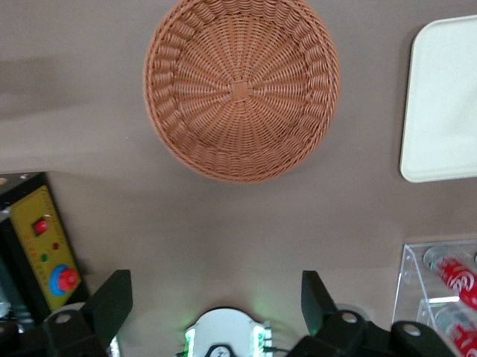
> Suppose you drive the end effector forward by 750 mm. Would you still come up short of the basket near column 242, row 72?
No
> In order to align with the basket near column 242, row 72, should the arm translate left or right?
Easy: right.
